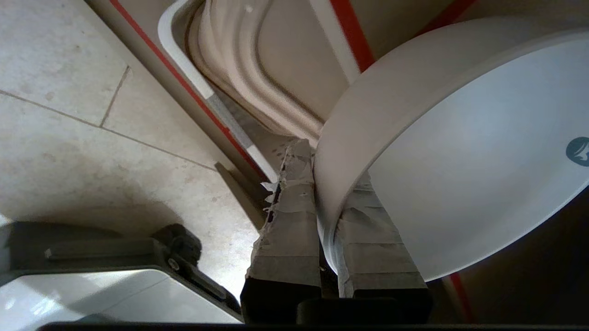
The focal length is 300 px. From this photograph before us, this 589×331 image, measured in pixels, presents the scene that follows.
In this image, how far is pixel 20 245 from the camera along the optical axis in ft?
1.270

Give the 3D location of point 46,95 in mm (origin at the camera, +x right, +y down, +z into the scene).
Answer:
(-396, -116, 469)

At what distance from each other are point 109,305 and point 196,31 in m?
0.366

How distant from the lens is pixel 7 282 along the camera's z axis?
0.339 meters

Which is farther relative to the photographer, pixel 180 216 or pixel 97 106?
pixel 180 216

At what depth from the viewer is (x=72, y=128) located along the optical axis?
0.501 meters

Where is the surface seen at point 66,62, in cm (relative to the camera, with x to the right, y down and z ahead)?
(-36.3, -16.8, 46.6)

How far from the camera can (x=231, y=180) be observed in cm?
51.5

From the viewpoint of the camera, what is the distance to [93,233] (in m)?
0.505

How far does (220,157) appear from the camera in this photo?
1.760 ft

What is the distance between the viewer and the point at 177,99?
470 mm

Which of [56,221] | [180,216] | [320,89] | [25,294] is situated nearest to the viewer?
[320,89]

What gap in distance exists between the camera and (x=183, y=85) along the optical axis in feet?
1.617

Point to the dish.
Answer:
(464, 165)

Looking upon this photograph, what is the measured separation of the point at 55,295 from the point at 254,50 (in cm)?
38.5

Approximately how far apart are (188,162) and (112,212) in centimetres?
17.4

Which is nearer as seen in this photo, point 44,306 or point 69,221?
point 44,306

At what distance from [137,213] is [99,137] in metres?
0.169
